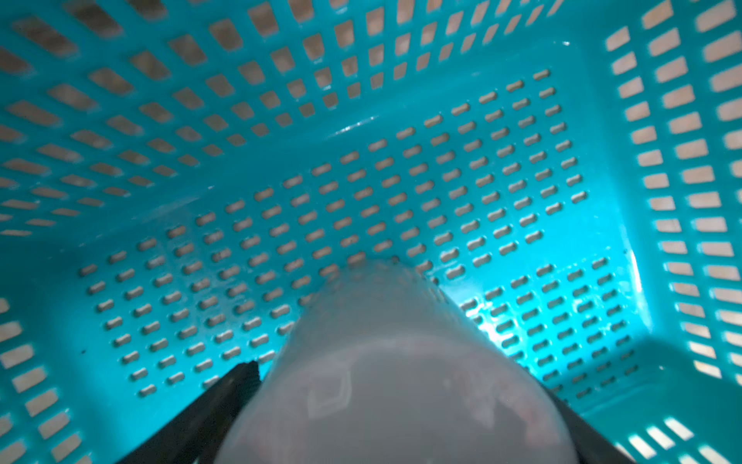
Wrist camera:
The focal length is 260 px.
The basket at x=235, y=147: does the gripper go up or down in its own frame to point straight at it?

up

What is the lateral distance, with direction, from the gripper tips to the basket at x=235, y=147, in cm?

left 6.1 cm

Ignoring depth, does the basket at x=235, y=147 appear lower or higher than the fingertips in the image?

higher

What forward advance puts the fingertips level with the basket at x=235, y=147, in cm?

5.6 cm

